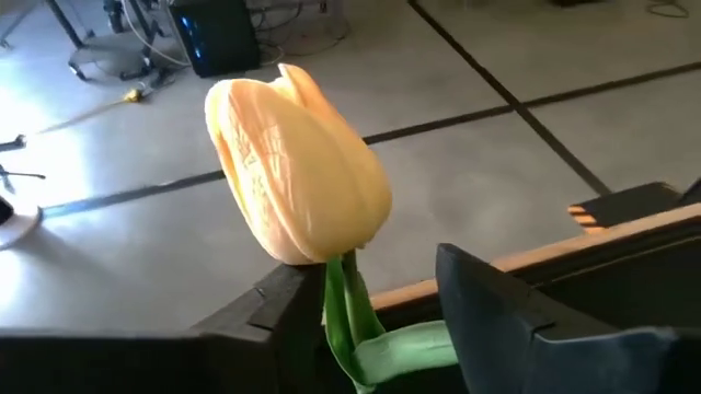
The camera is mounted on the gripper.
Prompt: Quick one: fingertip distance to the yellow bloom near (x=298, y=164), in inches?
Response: Distance is 1.6 inches.

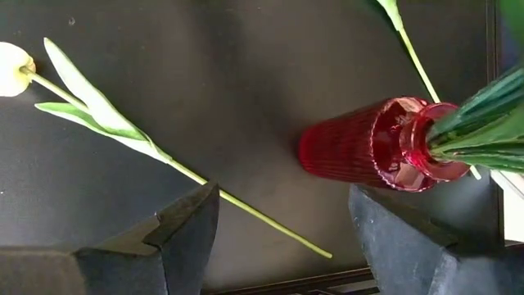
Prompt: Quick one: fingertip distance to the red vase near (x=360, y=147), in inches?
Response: Distance is 2.5 inches.

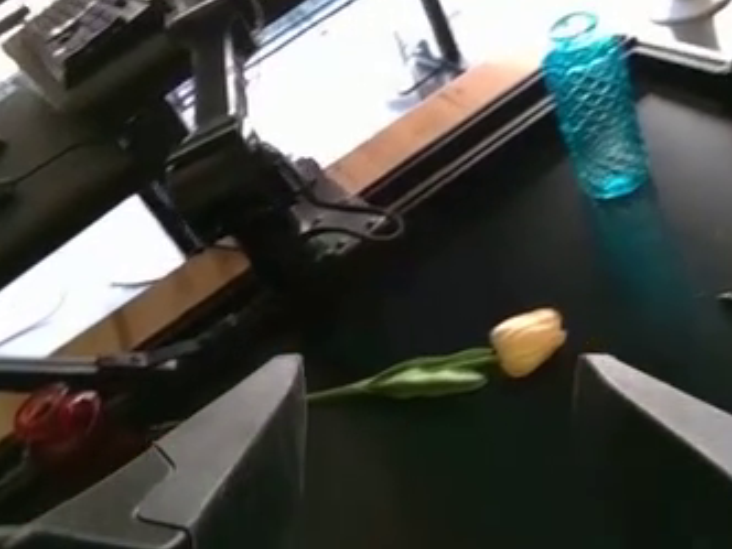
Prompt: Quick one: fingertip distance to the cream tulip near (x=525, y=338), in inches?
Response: Distance is 13.7 inches.

